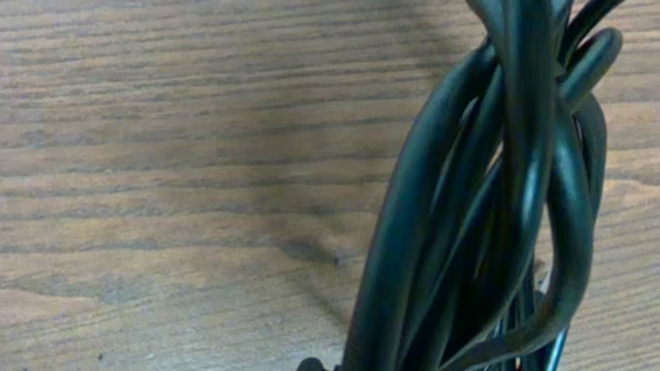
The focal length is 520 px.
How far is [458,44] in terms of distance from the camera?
259 millimetres

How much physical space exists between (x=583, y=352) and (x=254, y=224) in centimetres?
16.1

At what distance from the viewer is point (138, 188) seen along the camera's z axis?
0.768ft

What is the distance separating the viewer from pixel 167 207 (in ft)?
0.764

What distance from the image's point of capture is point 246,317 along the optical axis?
0.736ft

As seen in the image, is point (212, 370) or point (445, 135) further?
point (212, 370)

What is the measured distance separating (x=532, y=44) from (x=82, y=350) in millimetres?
217

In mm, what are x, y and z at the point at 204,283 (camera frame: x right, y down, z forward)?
(-53, 42, 227)

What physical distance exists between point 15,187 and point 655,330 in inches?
11.67

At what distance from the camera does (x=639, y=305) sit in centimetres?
23.5

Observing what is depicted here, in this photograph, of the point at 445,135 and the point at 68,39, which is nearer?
the point at 445,135

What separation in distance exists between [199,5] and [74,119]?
78 millimetres

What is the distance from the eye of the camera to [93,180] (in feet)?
0.767

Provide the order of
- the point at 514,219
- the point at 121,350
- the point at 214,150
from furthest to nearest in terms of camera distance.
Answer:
the point at 214,150
the point at 121,350
the point at 514,219

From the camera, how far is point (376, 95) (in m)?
0.251

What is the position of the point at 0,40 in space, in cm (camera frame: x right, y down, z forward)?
(-14.7, -6.5, 24.5)

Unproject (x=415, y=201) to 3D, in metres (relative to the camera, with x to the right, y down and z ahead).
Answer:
(0.010, 0.002, 0.059)

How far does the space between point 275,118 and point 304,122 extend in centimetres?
1.3

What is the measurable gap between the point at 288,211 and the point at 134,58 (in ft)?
0.328

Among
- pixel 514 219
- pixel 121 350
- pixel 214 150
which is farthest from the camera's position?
pixel 214 150

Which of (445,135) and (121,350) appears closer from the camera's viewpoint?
(445,135)

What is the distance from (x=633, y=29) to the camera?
26.8 centimetres

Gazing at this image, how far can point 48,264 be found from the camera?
225mm
